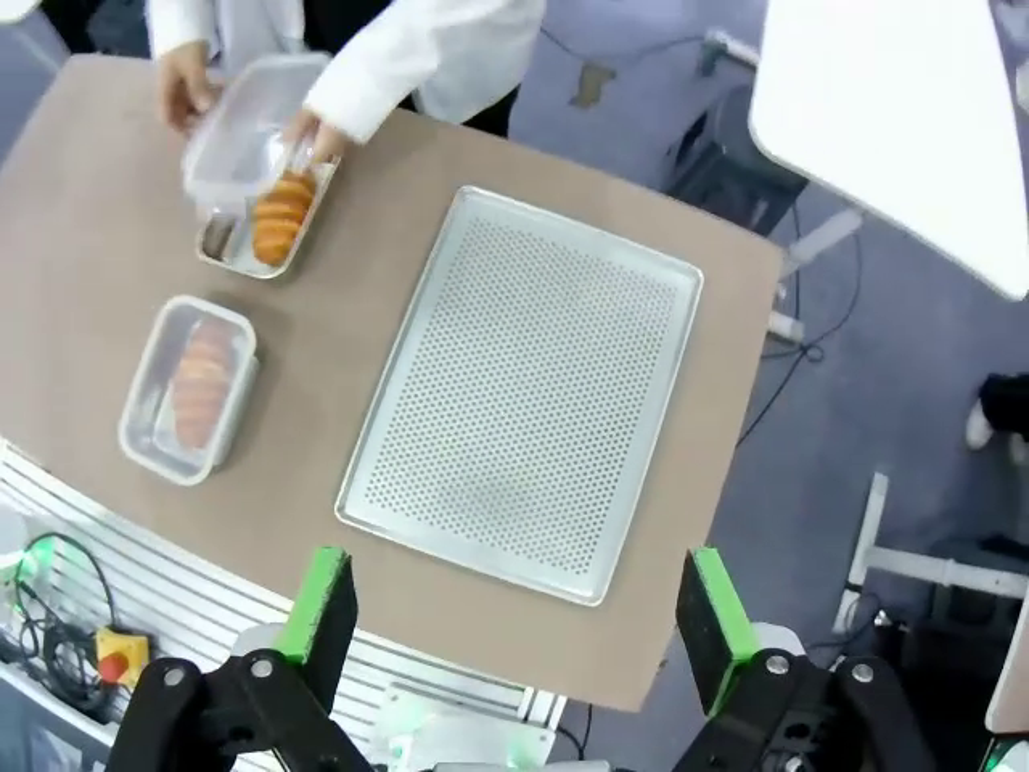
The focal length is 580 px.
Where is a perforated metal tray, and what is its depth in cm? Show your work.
Pixel: (512, 425)
Edge pixels: (465, 564), (582, 223)
Span in the image = √((582 − 465)² + (564 − 223)²) = 361 px
Real span ≈ 41.1 cm
Depth = focal length × real span ÷ span in the image = 580 × 41.1 ÷ 361 = 66.0 cm
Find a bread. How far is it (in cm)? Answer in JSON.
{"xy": [277, 216], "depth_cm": 60.5}
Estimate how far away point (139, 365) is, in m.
0.62
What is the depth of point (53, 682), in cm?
65.4
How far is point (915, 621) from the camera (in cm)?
143.5
